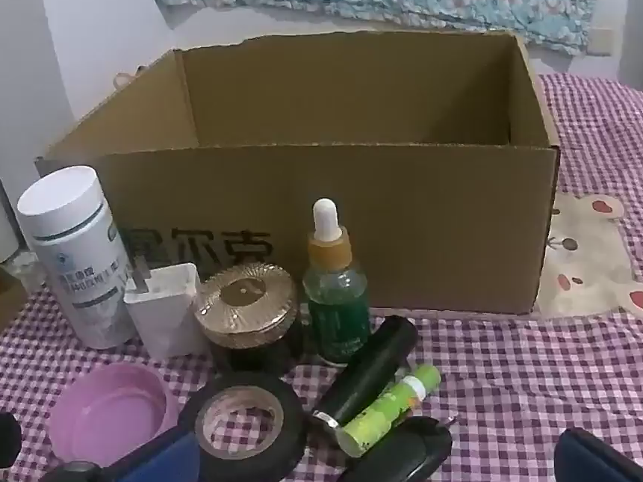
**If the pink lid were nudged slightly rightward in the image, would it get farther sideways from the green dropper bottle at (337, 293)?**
No.

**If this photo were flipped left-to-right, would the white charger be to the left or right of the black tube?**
Right.

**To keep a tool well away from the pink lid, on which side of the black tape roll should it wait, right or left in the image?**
Right.

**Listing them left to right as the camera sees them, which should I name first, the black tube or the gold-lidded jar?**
The gold-lidded jar.

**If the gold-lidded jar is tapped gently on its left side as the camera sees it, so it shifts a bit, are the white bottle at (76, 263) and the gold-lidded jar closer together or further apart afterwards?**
Further apart.

